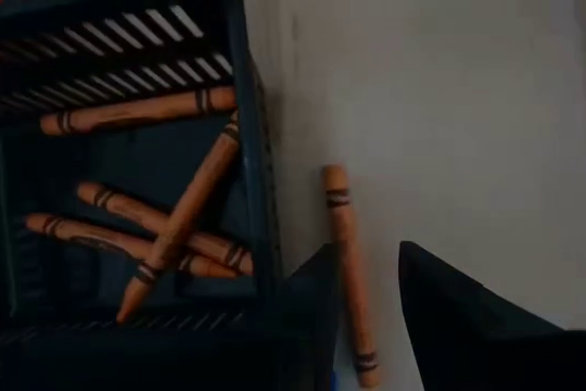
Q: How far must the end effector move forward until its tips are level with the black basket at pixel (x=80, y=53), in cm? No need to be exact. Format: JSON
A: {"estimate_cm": 2}
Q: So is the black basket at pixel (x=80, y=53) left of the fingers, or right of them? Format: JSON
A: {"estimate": "left"}
